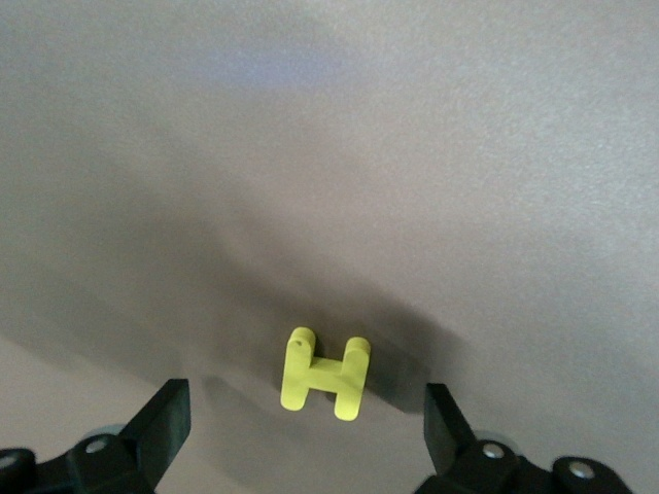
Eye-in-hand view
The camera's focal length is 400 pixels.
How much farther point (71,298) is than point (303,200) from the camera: 0.022 m.
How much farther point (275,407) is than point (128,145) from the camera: 0.029 m.
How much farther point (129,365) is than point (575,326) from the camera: 0.024 m.
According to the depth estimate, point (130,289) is 0.146 m from the camera.
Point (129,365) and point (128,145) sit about 0.087 m from each other.
